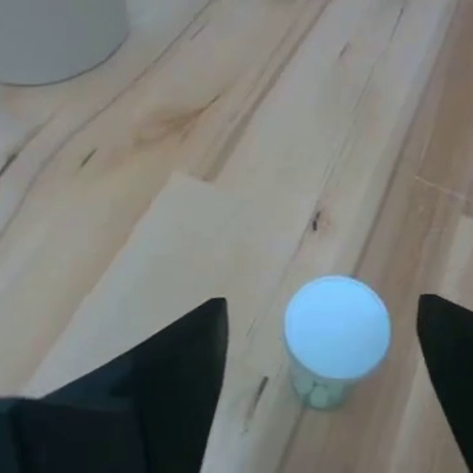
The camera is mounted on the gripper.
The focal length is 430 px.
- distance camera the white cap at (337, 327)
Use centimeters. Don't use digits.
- eleven centimetres
